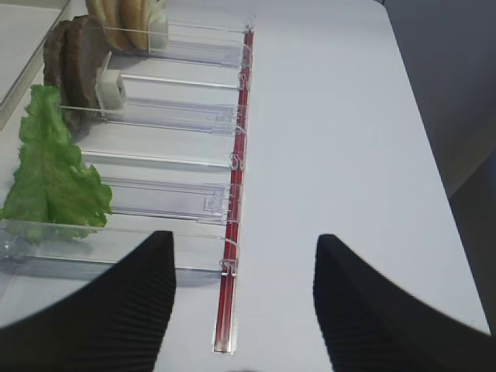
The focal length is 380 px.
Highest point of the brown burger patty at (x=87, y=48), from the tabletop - 9.5 cm.
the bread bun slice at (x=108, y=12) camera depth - 38.9 cm.
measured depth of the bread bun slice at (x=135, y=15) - 39.6 cm.
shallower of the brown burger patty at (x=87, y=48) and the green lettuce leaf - The green lettuce leaf.
